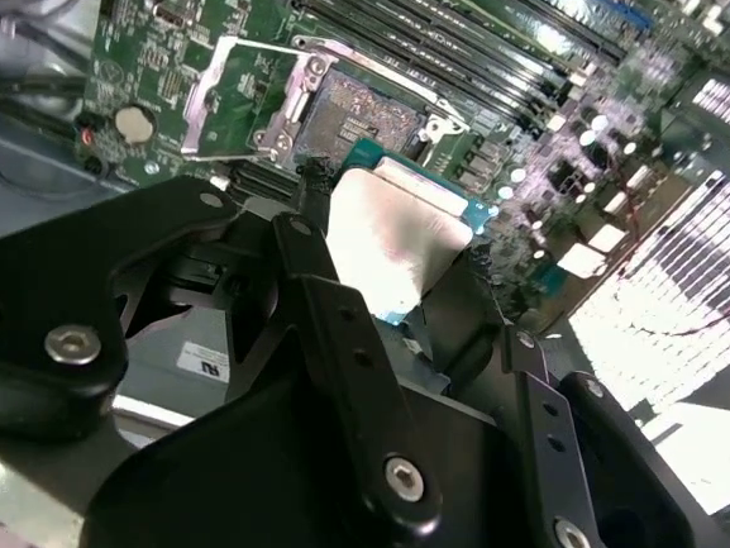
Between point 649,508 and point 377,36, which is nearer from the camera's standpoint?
point 649,508

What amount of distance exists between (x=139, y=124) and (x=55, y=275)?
23.3 centimetres

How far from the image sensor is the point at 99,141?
281mm

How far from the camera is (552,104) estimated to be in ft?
0.859

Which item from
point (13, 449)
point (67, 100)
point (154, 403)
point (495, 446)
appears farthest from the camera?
point (67, 100)

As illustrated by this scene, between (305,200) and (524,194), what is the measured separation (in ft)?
0.692

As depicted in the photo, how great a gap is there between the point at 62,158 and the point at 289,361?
0.271m

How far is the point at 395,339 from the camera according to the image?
317 mm

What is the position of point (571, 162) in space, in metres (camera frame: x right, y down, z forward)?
(0.119, -0.064, 0.291)

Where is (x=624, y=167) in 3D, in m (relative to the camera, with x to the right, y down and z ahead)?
(0.147, -0.060, 0.286)

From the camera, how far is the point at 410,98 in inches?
10.50

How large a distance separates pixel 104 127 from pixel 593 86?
0.882ft

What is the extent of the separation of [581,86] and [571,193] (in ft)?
0.202

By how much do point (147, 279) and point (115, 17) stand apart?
0.218 m

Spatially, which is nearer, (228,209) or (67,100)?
(228,209)

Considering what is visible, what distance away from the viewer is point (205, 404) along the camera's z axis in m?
0.209

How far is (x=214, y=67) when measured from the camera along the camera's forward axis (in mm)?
208

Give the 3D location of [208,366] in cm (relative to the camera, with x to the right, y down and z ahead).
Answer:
(-7.2, 4.2, 22.9)

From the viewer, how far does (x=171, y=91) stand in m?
0.265

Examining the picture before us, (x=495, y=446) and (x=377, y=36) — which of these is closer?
(x=495, y=446)

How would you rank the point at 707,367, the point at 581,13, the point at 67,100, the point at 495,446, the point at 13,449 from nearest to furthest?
the point at 13,449
the point at 495,446
the point at 707,367
the point at 581,13
the point at 67,100

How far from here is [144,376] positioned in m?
0.207

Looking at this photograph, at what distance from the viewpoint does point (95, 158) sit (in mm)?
287
